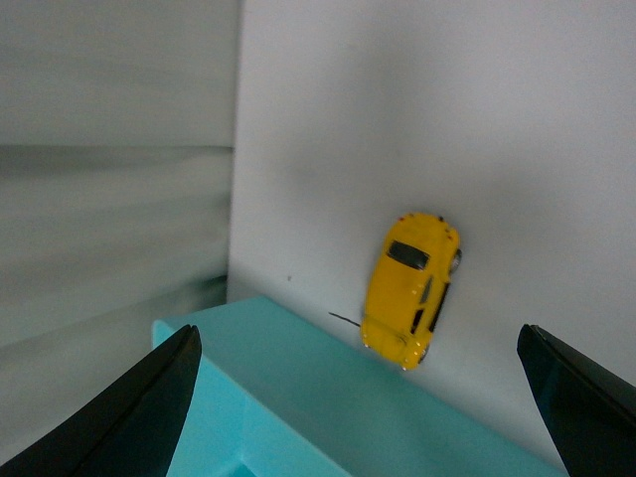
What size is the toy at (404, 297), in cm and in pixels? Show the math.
True size ≈ 10.3 cm
Opposite edges: (383, 356), (434, 216)
Apparent size = √((434 − 383)² + (356 − 216)²) = 149 px
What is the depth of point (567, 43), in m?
0.201
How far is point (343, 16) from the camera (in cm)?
27.6
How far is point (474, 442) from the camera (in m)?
0.247
